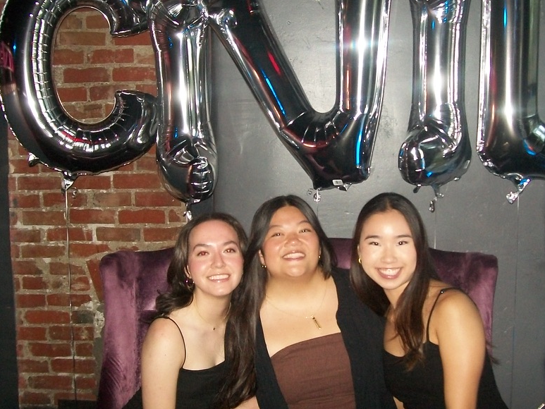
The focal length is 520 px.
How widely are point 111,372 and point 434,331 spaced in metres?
1.14

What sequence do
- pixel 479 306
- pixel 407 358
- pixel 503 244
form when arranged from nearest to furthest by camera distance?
pixel 407 358, pixel 479 306, pixel 503 244

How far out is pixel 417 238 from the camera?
1593 millimetres

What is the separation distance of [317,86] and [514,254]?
1.13 m

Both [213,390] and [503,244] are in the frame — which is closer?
[213,390]

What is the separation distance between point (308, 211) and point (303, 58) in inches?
31.5

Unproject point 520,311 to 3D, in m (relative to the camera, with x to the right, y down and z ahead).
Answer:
(1.10, 0.47, 2.25)

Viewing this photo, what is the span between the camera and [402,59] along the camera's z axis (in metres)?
2.15

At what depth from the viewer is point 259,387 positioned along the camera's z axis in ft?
5.41

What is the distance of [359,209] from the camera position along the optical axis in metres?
2.28

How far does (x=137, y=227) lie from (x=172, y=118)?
76cm

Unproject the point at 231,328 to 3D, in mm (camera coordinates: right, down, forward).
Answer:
(-132, 403, 1715)

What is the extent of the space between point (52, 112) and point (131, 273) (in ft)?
2.06

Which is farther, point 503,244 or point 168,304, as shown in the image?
point 503,244

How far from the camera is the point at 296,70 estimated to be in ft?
7.24

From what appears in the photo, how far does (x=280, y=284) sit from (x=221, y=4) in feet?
3.20

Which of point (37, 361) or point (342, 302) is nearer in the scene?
point (342, 302)

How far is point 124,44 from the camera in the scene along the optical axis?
227cm

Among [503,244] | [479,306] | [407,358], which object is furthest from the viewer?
[503,244]

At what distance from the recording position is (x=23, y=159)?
244 centimetres

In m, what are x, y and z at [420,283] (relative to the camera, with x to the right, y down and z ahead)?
(0.46, 0.25, 1.60)

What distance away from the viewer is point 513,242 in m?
2.21

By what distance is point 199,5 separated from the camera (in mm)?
1717
